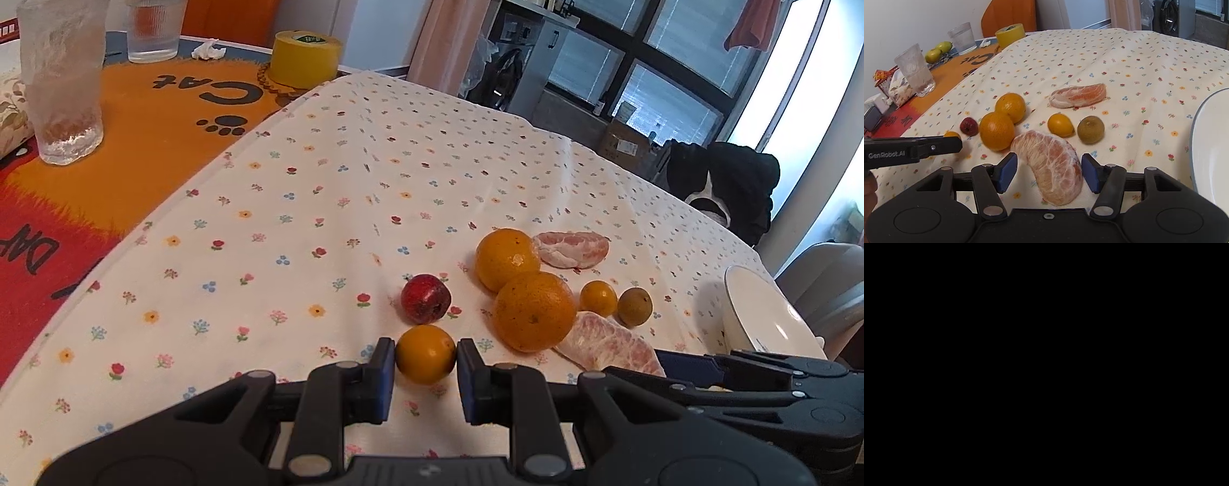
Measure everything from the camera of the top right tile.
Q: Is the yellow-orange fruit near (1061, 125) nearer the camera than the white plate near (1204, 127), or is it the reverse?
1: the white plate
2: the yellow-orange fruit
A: 1
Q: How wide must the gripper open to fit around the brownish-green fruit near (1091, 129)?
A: 0.027 m
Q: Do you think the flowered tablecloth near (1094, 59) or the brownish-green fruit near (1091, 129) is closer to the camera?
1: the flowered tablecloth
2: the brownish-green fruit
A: 2
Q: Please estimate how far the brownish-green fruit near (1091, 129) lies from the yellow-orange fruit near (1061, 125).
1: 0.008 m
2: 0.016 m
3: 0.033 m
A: 3
